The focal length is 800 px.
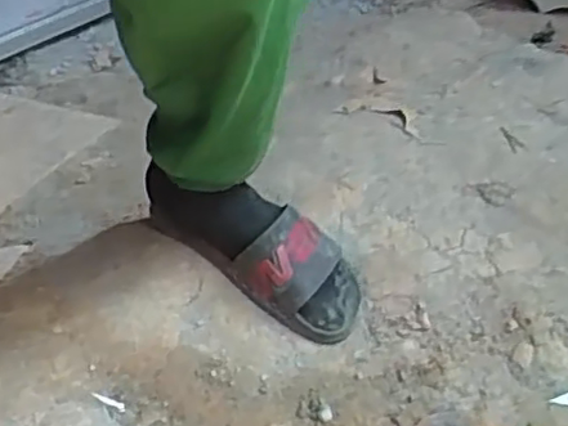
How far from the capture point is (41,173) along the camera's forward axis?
3.585 ft

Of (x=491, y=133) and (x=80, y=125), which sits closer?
(x=491, y=133)

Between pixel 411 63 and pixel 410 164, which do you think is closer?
pixel 410 164

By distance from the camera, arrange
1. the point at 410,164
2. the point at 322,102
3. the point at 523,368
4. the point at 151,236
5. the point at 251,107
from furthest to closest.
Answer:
the point at 322,102 → the point at 410,164 → the point at 151,236 → the point at 523,368 → the point at 251,107

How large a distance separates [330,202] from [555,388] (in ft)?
1.018

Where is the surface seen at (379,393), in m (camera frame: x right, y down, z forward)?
(0.089, 0.169, 0.743)

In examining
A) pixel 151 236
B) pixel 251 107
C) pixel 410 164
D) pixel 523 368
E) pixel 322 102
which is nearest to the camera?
pixel 251 107

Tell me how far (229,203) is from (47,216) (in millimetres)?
319

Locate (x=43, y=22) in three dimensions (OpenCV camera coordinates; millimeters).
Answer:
(-419, -331, 1423)

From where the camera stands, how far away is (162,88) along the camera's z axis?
65.4cm

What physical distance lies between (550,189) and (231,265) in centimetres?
42.6

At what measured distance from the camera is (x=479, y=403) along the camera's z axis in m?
0.730

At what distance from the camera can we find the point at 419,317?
2.683 feet

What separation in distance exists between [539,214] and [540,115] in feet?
0.539

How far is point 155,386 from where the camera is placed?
2.407 feet

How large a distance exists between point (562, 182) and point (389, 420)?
42.8 cm

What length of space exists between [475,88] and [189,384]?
58.3cm

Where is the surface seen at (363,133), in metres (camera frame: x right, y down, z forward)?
(0.103, -0.102, 1.040)

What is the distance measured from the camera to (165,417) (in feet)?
2.320

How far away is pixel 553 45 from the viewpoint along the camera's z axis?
4.205 feet

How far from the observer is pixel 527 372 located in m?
0.759

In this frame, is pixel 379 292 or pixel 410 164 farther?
pixel 410 164

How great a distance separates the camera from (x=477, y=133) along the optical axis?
100.9cm
